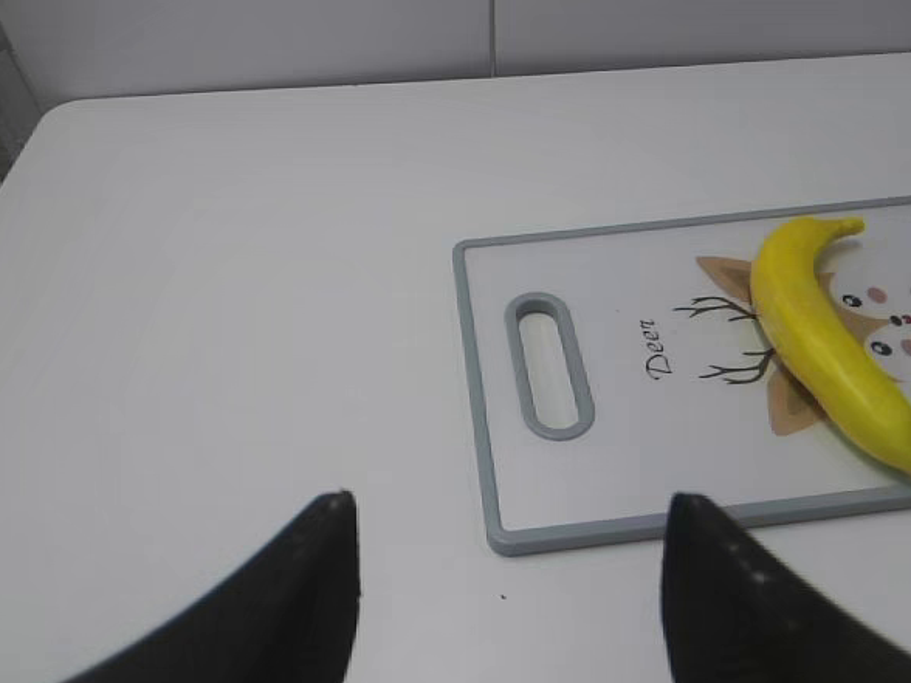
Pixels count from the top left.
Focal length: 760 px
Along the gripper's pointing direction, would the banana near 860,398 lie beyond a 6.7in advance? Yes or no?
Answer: yes
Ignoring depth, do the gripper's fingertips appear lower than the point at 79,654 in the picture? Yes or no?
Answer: No.
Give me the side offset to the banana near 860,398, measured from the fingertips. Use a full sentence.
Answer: To line the gripper up with the banana near 860,398, it needs to move 17.9cm right.
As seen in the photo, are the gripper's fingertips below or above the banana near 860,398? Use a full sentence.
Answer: In the photo, the gripper's fingertips are below the banana near 860,398.
